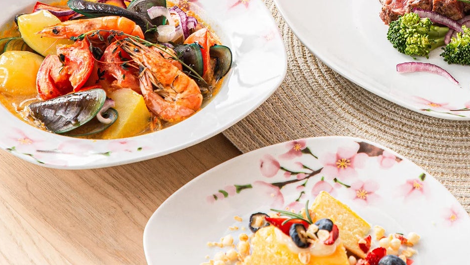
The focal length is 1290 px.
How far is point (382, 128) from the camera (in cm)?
79.4
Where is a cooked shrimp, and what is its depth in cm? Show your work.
Location: (93, 26)
Opposite edges: (39, 31), (137, 25)
Apparent span = √((137 - 39)² + (31 - 25)²) = 98 px
Physical span ≈ 6.0 cm
Depth = focal length · physical span / apparent span = 1290 · 6.0 / 98 = 79.0 cm
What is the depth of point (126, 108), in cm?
74.8
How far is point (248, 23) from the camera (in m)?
0.799
